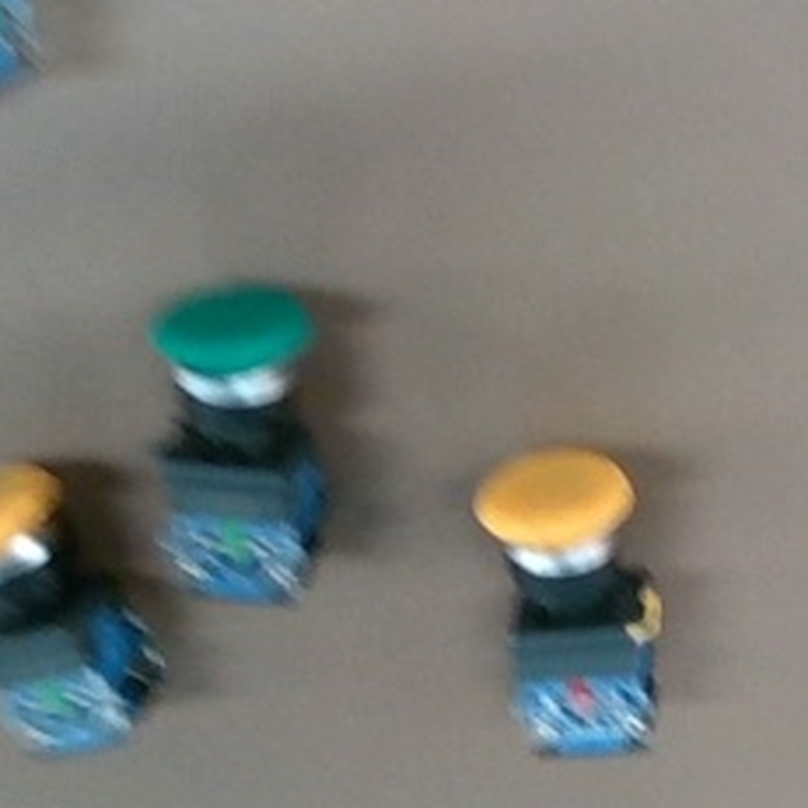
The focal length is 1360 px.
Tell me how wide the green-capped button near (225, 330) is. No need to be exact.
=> 37 mm
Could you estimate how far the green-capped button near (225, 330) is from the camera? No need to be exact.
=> 334 mm
